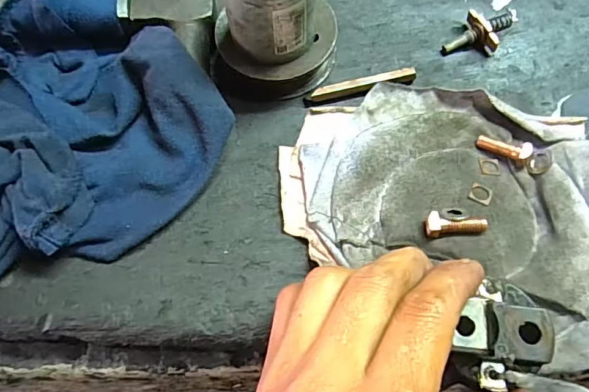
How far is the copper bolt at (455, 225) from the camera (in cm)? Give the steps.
Endpoints: (424, 224), (488, 224)
Physical size ~ 3.1 cm
Size in pixels = 488 - 424 = 64 px
Focal length ~ 460 px
Distance = focal length * physical size / size in pixels = 460 * 3.1 / 64 = 22.3 cm
